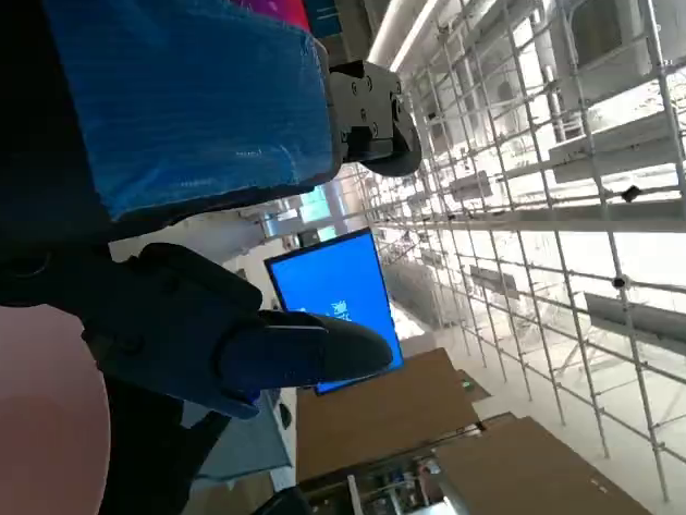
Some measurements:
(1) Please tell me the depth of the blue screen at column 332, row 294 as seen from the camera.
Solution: 142.2 centimeters or so.
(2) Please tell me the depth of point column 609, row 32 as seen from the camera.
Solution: 265.5 centimeters or so.
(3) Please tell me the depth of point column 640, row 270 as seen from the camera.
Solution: 297.8 centimeters or so.
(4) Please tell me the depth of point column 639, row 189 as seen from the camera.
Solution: 273.5 centimeters or so.
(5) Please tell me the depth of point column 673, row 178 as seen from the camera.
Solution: 253.2 centimeters or so.
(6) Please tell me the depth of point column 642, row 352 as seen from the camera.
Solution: 317.0 centimeters or so.
